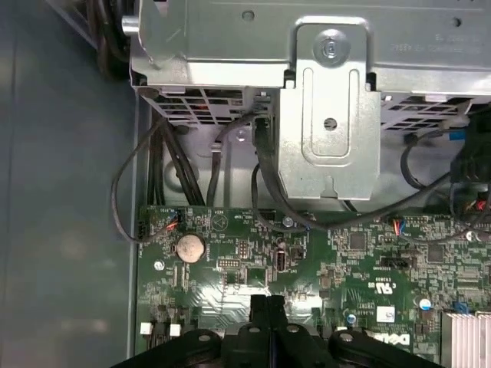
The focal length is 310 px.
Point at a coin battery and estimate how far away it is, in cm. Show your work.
Pixel: (191, 247)
Edges: (180, 258), (200, 237)
Apparent size = √((200 - 180)² + (258 - 237)²) = 29 px
Physical size ≈ 2.1 cm
Depth = focal length × physical size / apparent size = 310 × 2.1 / 29 = 22.4 cm
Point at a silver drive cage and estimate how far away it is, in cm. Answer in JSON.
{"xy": [330, 116], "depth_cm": 14.4}
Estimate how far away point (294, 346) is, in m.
0.09
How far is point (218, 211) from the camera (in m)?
0.23
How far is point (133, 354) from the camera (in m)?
0.22
